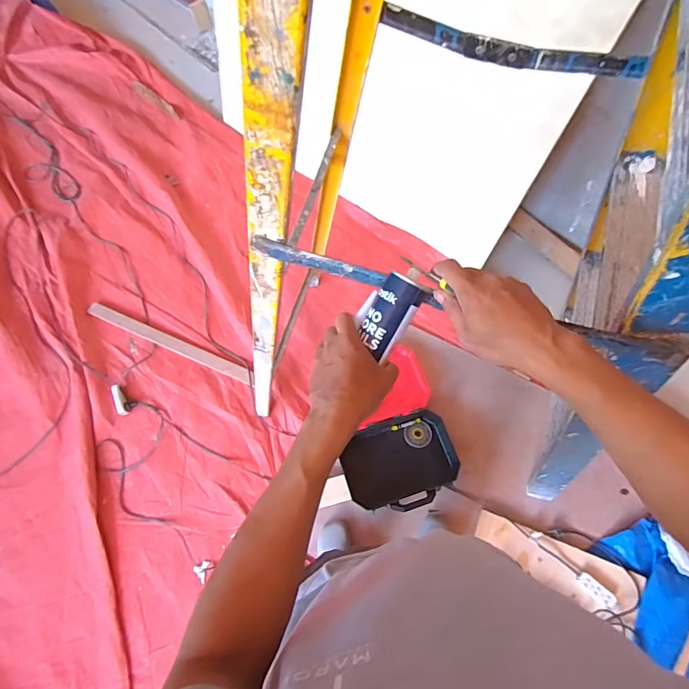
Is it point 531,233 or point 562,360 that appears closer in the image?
point 562,360

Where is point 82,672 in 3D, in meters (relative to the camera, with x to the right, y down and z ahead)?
(-0.753, 0.953, 1.162)

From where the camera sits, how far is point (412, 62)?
4.198 feet

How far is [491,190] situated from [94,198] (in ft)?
5.296

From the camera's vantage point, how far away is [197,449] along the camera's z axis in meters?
1.393

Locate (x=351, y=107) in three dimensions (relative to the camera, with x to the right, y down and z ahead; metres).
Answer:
(0.015, -0.439, 0.777)

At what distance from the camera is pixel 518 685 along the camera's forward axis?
8.15 inches

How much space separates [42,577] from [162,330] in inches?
34.53

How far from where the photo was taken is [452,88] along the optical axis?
4.179ft

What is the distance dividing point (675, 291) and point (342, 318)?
312 millimetres

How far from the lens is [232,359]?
150.1 cm

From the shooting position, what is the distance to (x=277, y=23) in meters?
0.264

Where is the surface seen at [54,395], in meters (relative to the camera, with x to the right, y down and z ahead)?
(-1.049, 0.190, 1.508)

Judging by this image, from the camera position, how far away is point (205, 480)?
135.1cm

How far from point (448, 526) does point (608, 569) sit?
0.486 m

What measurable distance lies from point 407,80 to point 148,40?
1.767 m

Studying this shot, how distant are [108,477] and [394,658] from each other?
1.423 m

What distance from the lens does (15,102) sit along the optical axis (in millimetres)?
1975

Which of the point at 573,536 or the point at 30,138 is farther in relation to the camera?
the point at 30,138

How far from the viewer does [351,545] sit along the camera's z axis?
4.076 feet

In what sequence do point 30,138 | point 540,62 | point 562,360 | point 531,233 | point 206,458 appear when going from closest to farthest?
point 562,360 → point 540,62 → point 206,458 → point 531,233 → point 30,138

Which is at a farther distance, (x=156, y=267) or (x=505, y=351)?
(x=156, y=267)

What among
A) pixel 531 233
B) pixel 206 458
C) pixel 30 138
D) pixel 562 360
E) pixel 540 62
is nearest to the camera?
pixel 562 360
